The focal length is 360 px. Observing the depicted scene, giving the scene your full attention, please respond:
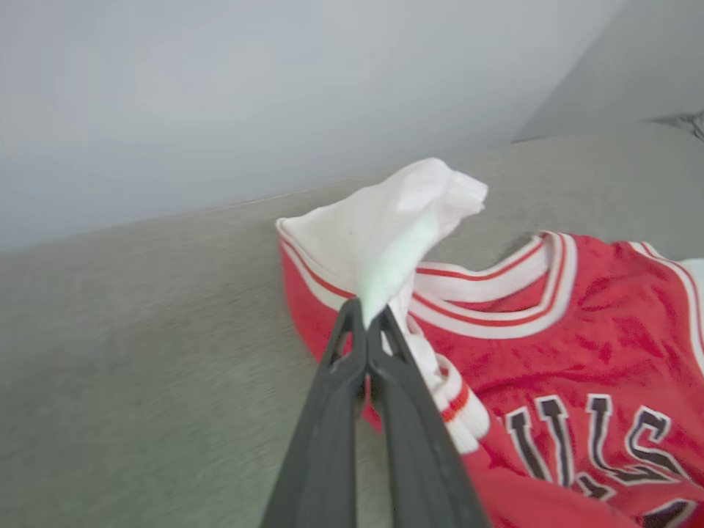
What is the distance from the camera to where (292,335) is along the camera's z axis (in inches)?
8.16

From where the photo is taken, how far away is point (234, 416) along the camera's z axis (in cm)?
18.2

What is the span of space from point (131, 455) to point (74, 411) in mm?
34

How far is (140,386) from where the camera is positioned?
0.178m

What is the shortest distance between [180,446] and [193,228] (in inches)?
4.75

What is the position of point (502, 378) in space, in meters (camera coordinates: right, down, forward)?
(0.090, 0.069, 0.214)

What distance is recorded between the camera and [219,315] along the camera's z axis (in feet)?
0.665

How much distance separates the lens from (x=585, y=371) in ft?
0.738

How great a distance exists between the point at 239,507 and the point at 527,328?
0.193 meters

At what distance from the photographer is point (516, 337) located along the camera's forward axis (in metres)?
0.229

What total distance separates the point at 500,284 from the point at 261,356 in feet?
0.555

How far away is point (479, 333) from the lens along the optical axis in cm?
22.6

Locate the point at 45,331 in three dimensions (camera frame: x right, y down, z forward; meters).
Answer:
(-0.150, 0.033, 0.178)

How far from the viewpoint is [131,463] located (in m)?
0.163

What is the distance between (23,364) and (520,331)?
27.1 centimetres

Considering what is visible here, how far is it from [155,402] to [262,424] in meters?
0.052

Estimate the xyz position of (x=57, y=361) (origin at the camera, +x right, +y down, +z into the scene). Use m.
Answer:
(-0.140, 0.047, 0.174)

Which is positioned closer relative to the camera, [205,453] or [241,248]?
[205,453]

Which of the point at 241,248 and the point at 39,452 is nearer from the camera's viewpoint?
the point at 39,452

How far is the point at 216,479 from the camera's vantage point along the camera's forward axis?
0.168m
